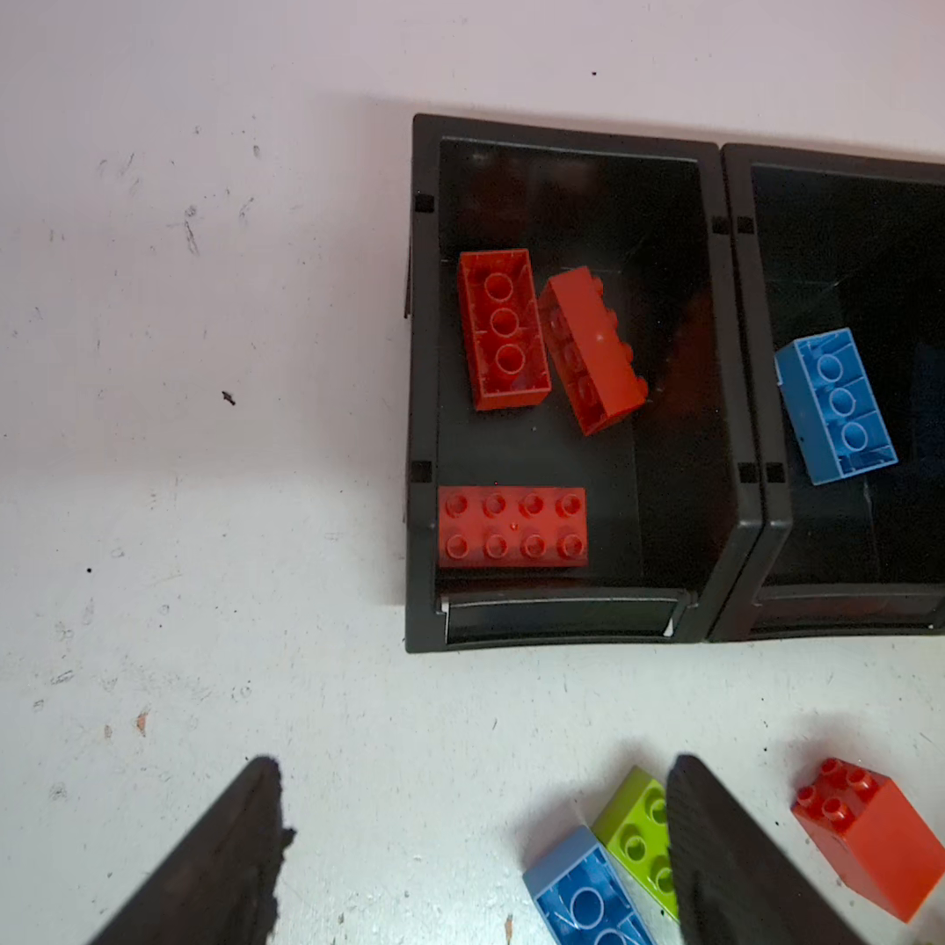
If the camera-carrying gripper advances 200mm, do the fingertips stop short of the point even with the stud-up lime brick at (630,825)? Return a boolean. Answer: False
Must the stud-up lime brick at (630,825) go left or right to be in the horizontal centre of the picture? Answer: Left
Is the blue lego at (577,891) positioned to the left of the end effector? Return a boolean. Answer: False
In this image, which way should the gripper move vertically to get closer to the blue lego at (577,891)? Answer up or down. Answer: Down
Which vertical image direction gets the gripper out of the way of the stud-up lime brick at (630,825)? Answer: Up
